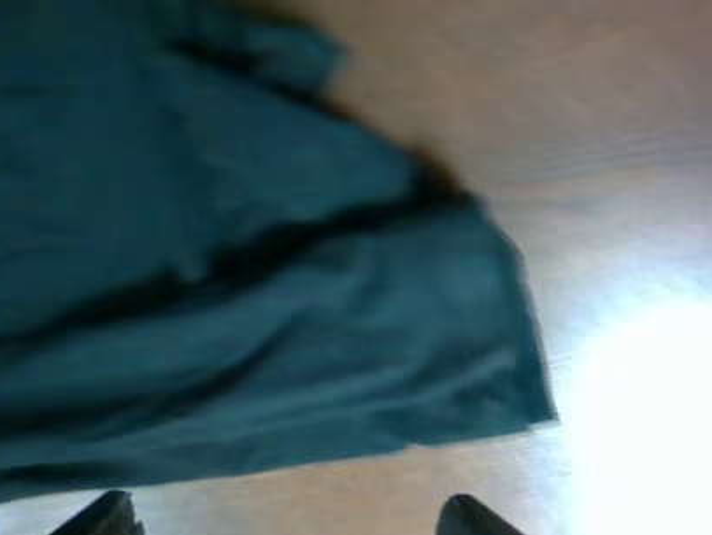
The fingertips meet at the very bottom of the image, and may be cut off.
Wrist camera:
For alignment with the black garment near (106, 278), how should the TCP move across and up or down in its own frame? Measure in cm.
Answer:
9.9 centimeters left, 3.9 centimeters down.
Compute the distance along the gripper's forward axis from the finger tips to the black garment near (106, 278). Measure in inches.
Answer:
8.5 inches.
